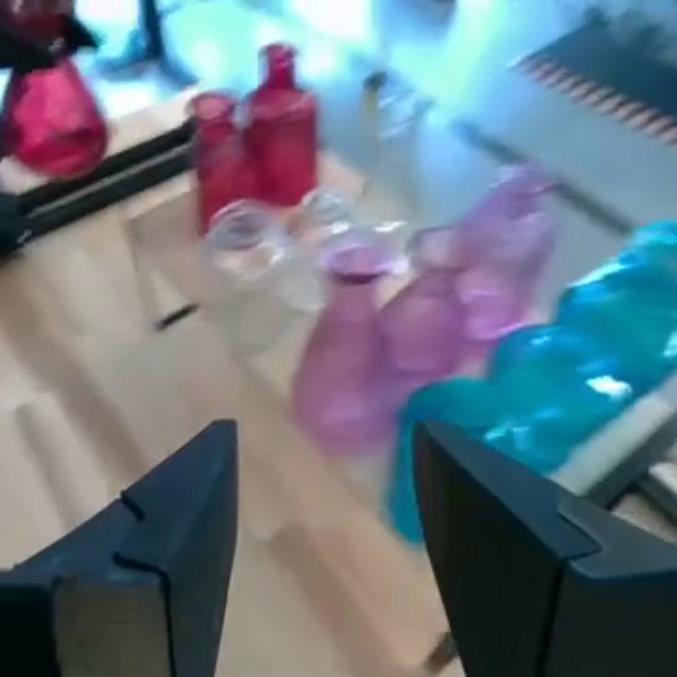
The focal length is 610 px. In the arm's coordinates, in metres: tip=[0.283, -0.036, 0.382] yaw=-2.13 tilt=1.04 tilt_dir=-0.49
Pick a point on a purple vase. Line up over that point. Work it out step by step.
Purple vase: pixel (343, 384)
Where the gripper would land: below the image
Error right in the image ≈ 0.010 m
Error up in the image ≈ 0.146 m
Image right, in the arm's axes = (cos(yaw), sin(yaw)) = (cos(-2.13), sin(-2.13)) = (-0.531, -0.848)
Image up, in the arm's axes = (-sin(yaw), cos(yaw)) = (0.848, -0.531)
Move = error right · image right + error up · image up = 0.010 · (-0.531, -0.848) + 0.146 · (0.848, -0.531) = (0.118, -0.086) m
Target = tip + move = (0.283, -0.036) + (0.118, -0.086) = (0.401, -0.122) m
Length of the move = √(0.118² + (-0.086)²) = 0.146 m
Lined up before the move (within 0.02 m)? 0.146 ≥ 0.02, so no
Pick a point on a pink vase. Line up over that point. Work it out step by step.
Pink vase: pixel (422, 318)
Where the gripper would land: below the image
Error right in the image ≈ 0.059 m
Error up in the image ≈ 0.182 m
Image right, in the arm's axes = (cos(yaw), sin(yaw)) = (cos(-2.13), sin(-2.13)) = (-0.531, -0.848)
Image up, in the arm's axes = (-sin(yaw), cos(yaw)) = (0.848, -0.531)
Move = error right · image right + error up · image up = 0.059 · (-0.531, -0.848) + 0.182 · (0.848, -0.531) = (0.123, -0.147) m
Target = tip + move = (0.283, -0.036) + (0.123, -0.147) = (0.406, -0.183) m
Length of the move = √(0.123² + (-0.147)²) = 0.192 m
Lined up before the move (within 0.02 m)? 0.192 ≥ 0.02, so no
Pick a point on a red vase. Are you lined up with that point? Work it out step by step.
Red vase: pixel (281, 134)
Where the gripper would land: below the image
Error right in the image ≈ -0.023 m
Error up in the image ≈ 0.370 m
Image right, in the arm's axes = (cos(yaw), sin(yaw)) = (cos(-2.13), sin(-2.13)) = (-0.531, -0.848)
Image up, in the arm's axes = (-sin(yaw), cos(yaw)) = (0.848, -0.531)
Move = error right · image right + error up · image up = -0.023 · (-0.531, -0.848) + 0.370 · (0.848, -0.531) = (0.326, -0.177) m
Target = tip + move = (0.283, -0.036) + (0.326, -0.177) = (0.609, -0.213) m
Length of the move = √(0.326² + (-0.177)²) = 0.371 m
Lined up (within 0.02 m)? 0.371 ≥ 0.02, so no
